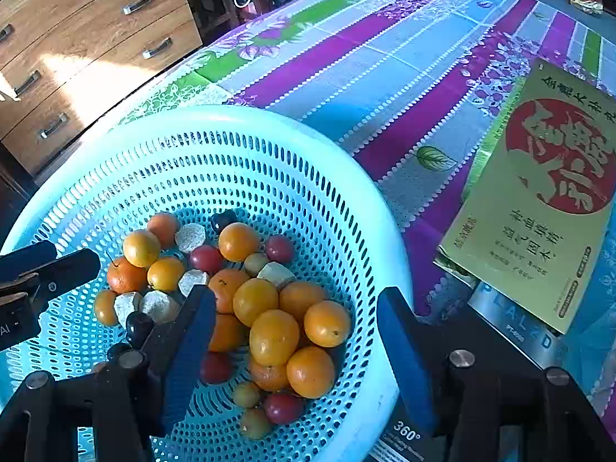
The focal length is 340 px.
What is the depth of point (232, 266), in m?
0.31
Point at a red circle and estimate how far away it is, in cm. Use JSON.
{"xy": [559, 155], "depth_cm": 22.0}
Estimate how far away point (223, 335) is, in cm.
25.9
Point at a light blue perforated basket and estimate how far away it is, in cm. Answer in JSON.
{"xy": [194, 163], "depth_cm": 32.7}
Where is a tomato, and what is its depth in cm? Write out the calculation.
Pixel: (256, 296)
Opposite edges: (235, 313), (273, 285)
Apparent size = sqrt((273 - 235)**2 + (313 - 285)**2) = 47 px
Real size ~ 3.7 cm
Distance from the camera = focal length * real size / apparent size = 340 * 3.7 / 47 = 26.8 cm
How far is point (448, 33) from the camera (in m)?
0.52
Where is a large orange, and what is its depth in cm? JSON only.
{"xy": [309, 369], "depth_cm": 21.5}
